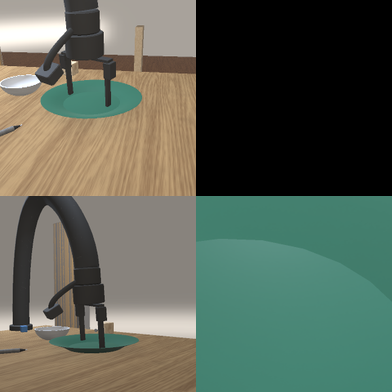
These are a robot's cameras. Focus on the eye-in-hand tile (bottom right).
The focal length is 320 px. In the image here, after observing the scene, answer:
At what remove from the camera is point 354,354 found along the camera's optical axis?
0.11 meters

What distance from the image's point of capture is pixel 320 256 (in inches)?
3.56

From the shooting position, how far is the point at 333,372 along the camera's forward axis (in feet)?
0.37

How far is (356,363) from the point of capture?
11.3cm

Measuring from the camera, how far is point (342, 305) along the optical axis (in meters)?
0.10

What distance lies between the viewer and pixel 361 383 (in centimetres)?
11.8

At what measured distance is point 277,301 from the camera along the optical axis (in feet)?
0.32

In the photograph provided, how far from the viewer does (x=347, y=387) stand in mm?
119

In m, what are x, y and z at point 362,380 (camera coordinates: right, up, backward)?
(0.025, -0.032, -0.117)

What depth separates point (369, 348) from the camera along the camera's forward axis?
10.9 centimetres
